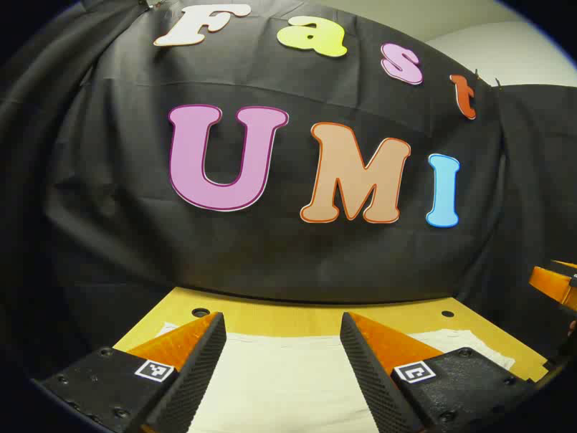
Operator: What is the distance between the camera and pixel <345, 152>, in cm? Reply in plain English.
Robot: Pixel <345, 152> sits 55.6 centimetres from the camera.
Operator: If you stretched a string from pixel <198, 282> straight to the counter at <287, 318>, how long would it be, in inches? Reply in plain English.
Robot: Going straight from pixel <198, 282> to the counter at <287, 318> covers 10.6 inches.
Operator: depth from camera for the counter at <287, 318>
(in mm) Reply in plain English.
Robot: Looking through the camera, the counter at <287, 318> is about 557 millimetres away.
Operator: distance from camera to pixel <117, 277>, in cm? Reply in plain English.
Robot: The z-distance from the camera to pixel <117, 277> is 52.8 centimetres.
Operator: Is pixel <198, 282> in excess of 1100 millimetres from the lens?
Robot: No
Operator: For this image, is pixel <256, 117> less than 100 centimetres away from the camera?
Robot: Yes
